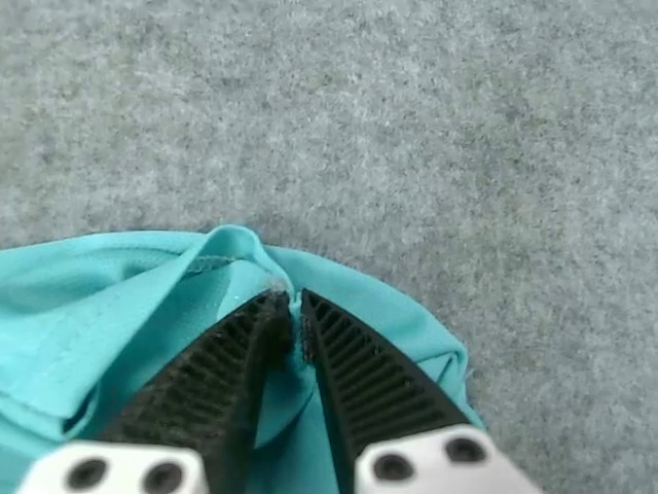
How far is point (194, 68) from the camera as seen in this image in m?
0.155

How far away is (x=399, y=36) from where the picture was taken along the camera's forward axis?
0.558 feet

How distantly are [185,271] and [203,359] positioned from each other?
34 mm

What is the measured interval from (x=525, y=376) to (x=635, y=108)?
11.4cm

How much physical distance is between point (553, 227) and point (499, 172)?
0.092 ft

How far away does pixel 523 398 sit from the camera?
0.156 meters

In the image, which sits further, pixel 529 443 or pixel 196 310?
pixel 529 443

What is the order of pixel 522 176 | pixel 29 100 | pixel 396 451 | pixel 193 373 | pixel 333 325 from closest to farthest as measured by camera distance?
pixel 396 451 < pixel 193 373 < pixel 333 325 < pixel 29 100 < pixel 522 176

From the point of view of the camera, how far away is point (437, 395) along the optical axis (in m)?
0.091

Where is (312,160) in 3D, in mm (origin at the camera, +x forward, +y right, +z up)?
(157, -4, 27)

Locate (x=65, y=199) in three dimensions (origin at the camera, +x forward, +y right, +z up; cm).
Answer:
(14.2, -7.8, 1.2)

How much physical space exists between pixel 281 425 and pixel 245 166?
0.263 feet

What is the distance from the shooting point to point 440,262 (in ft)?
0.522

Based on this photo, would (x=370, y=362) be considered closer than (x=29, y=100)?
Yes

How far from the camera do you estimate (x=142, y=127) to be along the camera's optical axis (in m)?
0.149

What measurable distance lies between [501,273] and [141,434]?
0.125 metres

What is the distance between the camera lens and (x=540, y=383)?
15.8 cm

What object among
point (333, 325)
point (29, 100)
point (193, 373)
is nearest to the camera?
point (193, 373)

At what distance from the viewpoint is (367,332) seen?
0.113 metres

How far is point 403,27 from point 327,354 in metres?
0.125

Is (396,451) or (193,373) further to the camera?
(193,373)

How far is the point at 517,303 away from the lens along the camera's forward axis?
16.1 centimetres

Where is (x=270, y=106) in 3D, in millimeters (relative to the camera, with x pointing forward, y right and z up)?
(157, -18, 45)
